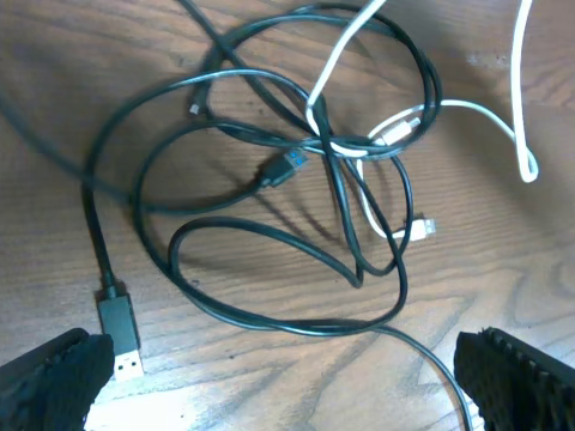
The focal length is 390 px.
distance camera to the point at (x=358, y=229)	0.28 m
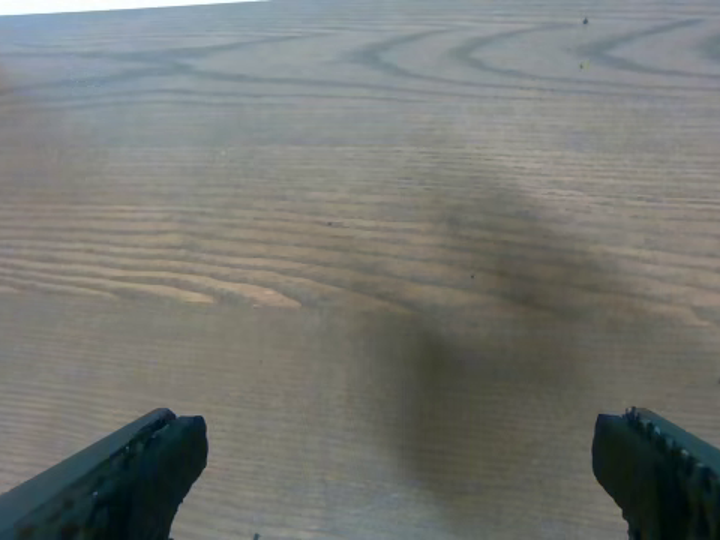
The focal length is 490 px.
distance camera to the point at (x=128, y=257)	0.37 m
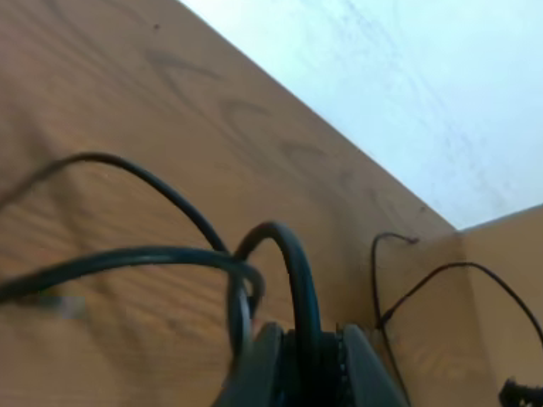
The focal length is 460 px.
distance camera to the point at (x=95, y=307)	0.32 m
